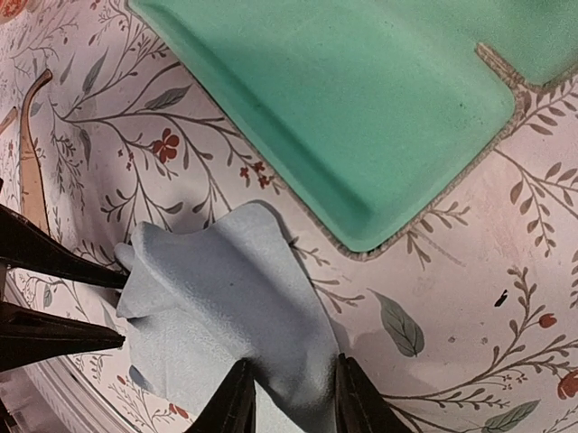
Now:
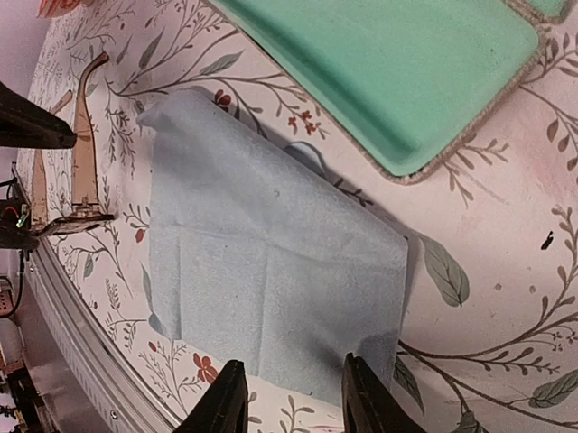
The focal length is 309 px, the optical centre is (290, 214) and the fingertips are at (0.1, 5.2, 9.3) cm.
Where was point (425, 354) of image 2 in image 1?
[384, 396]
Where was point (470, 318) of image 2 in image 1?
[424, 366]
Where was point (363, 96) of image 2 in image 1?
[320, 150]
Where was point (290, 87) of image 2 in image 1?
[241, 133]
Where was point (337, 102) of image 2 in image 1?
[290, 162]
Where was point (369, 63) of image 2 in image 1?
[327, 113]
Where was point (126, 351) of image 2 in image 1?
[95, 381]
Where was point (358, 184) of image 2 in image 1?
[314, 243]
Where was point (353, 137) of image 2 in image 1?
[310, 210]
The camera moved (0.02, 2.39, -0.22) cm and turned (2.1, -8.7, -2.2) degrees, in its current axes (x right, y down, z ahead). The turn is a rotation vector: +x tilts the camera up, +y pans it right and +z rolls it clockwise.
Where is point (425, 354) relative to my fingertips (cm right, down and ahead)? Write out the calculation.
In image 1: (384, 396)
Lens distortion: too large to triangulate
Estimated depth: about 8.8 cm
Right of the camera: about 4.5 cm
Down from the camera: about 4.6 cm
Offset = (right, down, depth) - fingertips = (4.5, 4.6, 8.8) - (0.1, 5.2, 9.3) = (4.4, -0.6, -0.5) cm
Between the fingers? maybe
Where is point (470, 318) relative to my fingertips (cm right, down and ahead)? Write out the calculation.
In image 1: (424, 366)
Lens distortion: too large to triangulate
Estimated depth: about 8.1 cm
Right of the camera: about 5.6 cm
Down from the camera: about 3.2 cm
Offset = (right, down, depth) - fingertips = (5.6, 3.2, 8.1) - (0.1, 5.2, 9.3) = (5.5, -2.0, -1.2) cm
Between the fingers? no
